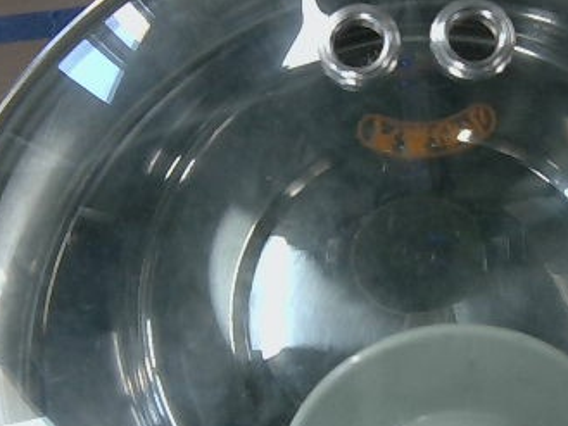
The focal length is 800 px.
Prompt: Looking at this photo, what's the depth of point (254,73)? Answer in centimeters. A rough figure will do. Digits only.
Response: 20

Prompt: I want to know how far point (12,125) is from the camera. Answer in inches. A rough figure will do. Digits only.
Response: 7

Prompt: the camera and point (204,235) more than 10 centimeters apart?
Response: yes

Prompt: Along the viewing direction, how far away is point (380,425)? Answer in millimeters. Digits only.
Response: 138

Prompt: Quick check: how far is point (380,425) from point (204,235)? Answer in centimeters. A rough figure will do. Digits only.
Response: 13

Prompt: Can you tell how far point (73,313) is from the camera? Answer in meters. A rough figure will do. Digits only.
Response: 0.21

